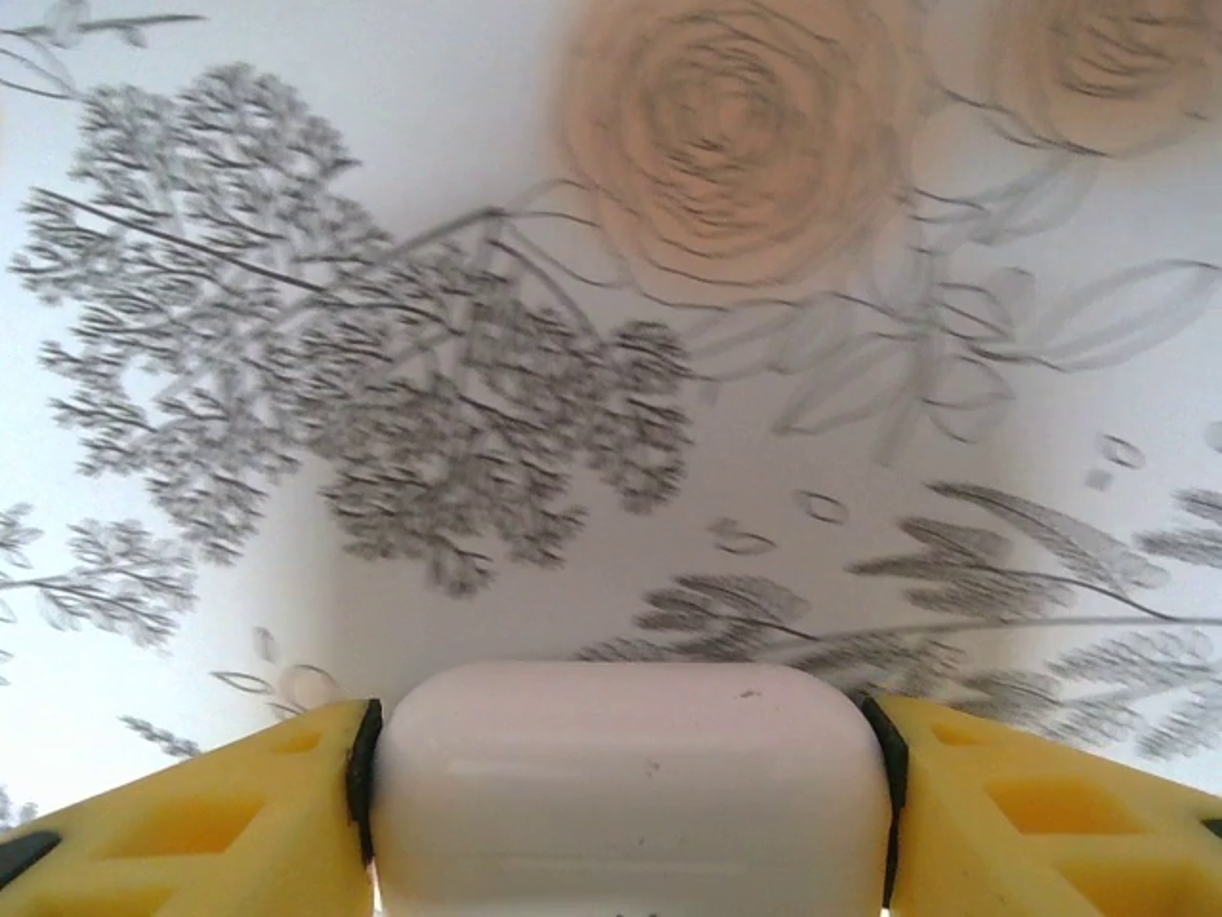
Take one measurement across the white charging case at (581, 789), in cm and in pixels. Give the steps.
Actual span ≈ 5.5 cm
Endpoints: (377, 789), (886, 789)
Span in the image = 886 - 377 = 509 px
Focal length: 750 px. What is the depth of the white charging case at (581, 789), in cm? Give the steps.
Distance = focal length * actual span / span in the image = 750 * 5.5 / 509 = 8.1 cm
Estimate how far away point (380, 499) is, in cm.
9.5
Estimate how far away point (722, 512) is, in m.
0.09
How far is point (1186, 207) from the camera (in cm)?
8.1
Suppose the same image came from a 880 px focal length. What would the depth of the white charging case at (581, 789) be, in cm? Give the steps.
Distance = focal length * actual span / span in the image = 880 * 5.5 / 509 = 9.5 cm
